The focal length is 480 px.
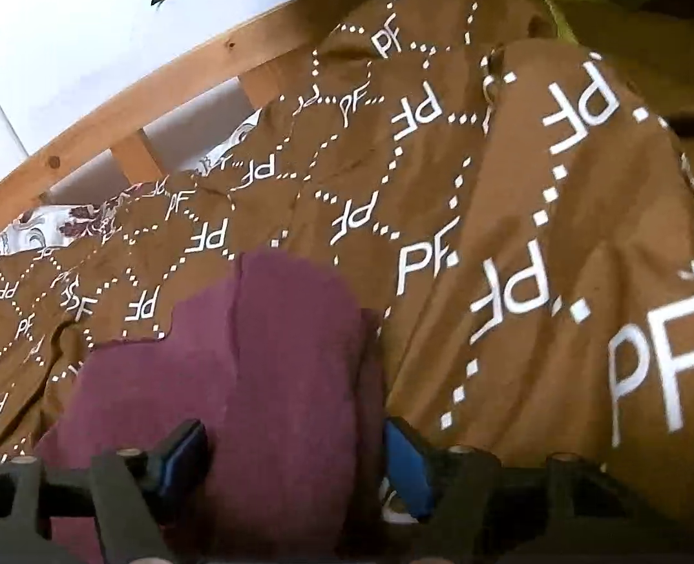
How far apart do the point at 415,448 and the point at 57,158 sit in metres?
0.624

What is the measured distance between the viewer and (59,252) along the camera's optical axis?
502 millimetres

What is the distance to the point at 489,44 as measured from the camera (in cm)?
22.9

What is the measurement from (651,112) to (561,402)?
10.3 centimetres

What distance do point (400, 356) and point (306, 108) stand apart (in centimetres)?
26.7

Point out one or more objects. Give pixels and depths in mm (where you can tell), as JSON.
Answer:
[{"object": "wooden bed rail", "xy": [132, 126], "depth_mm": 529}, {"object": "garment", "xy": [262, 359]}]

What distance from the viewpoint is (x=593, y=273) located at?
107mm

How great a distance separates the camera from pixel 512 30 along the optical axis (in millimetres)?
215

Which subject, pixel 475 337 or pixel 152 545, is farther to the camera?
pixel 475 337

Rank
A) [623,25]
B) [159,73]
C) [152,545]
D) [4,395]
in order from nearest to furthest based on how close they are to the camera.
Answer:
[152,545] → [623,25] → [4,395] → [159,73]

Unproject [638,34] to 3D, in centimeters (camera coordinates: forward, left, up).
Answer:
(18.7, -15.1, 12.7)

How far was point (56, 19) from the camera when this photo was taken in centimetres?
50.3

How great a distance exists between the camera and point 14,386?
0.374 m

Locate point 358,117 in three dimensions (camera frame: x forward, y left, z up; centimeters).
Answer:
(30.4, -0.9, 10.9)

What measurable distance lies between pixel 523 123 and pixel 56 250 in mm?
537

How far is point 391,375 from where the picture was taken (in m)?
0.162

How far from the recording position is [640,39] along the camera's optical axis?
0.606 feet

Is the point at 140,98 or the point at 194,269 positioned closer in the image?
the point at 194,269
